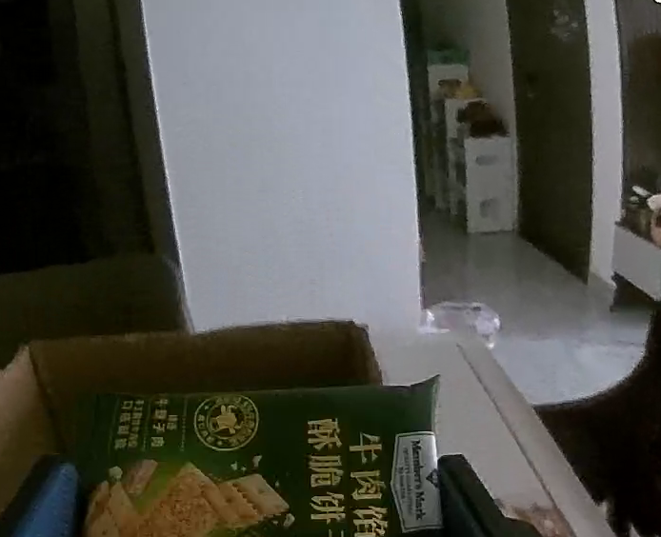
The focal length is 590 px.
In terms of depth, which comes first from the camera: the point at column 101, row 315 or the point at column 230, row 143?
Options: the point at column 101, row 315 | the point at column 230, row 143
the point at column 101, row 315
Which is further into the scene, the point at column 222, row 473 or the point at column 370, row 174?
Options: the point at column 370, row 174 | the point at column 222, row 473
the point at column 370, row 174
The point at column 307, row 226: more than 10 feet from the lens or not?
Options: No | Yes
No
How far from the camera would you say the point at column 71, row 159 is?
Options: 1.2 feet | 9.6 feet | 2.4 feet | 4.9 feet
4.9 feet
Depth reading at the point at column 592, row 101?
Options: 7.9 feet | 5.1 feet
7.9 feet
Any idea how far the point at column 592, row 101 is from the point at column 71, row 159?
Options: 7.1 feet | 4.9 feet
7.1 feet
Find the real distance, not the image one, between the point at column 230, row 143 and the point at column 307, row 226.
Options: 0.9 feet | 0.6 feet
0.9 feet
